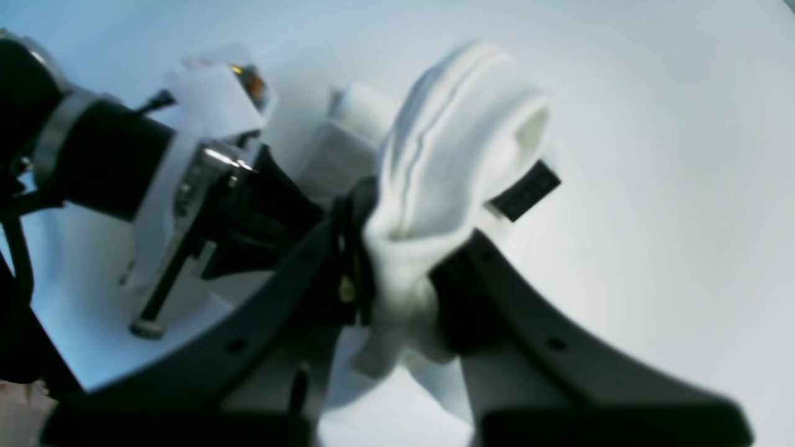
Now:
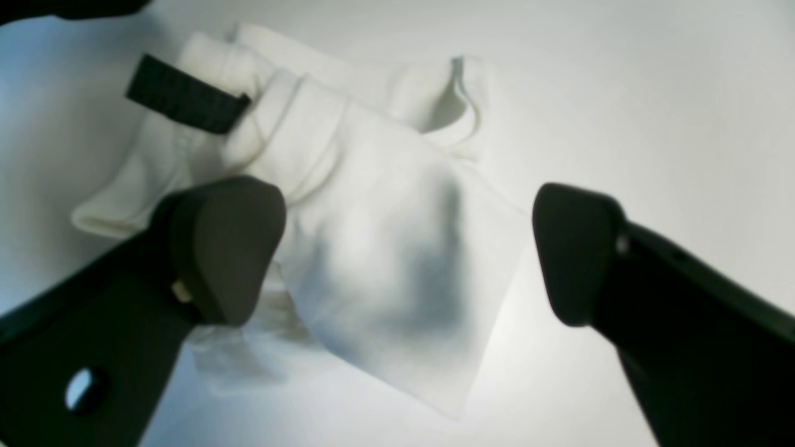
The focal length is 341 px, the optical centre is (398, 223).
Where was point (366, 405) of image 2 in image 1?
[425, 423]
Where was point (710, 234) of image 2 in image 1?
[767, 293]
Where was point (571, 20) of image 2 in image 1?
[636, 88]
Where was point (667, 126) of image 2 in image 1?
[726, 189]
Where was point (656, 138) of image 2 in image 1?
[715, 199]
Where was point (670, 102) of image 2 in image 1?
[728, 167]
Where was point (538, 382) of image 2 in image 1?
hidden
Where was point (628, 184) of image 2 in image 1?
[687, 238]
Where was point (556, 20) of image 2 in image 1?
[623, 87]
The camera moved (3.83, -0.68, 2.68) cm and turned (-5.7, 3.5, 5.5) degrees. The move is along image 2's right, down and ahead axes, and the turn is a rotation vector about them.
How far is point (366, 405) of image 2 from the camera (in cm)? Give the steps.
Same point in image 1: (425, 423)
Lens distortion: small
Without the rotation = (425, 423) rotated by (5.7, -3.5, -5.5) degrees = (420, 377)
Parallax in x = 420 - 366 = 54 px
Pixels from centre = 420 - 398 = 22 px
Depth = (focal length * move right - pixels from centre * move ahead) / parallax = (341 * 3.83 - 22 * 2.68) / 54 = (1306.03 - 58.96) / 54 = 1247.07 / 54 = 23.1 cm
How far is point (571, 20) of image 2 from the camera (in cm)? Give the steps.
Same point in image 1: (636, 88)
Lens distortion: small
Without the rotation = (636, 88) rotated by (5.7, -3.5, -5.5) degrees = (601, 31)
Parallax in x = 601 - 571 = 30 px
Pixels from centre = 601 - 398 = 203 px
Depth = (focal length * move right - pixels from centre * move ahead) / parallax = (341 * 3.83 - 203 * 2.68) / 30 = (1306.03 - 544.04) / 30 = 761.99 / 30 = 25.4 cm
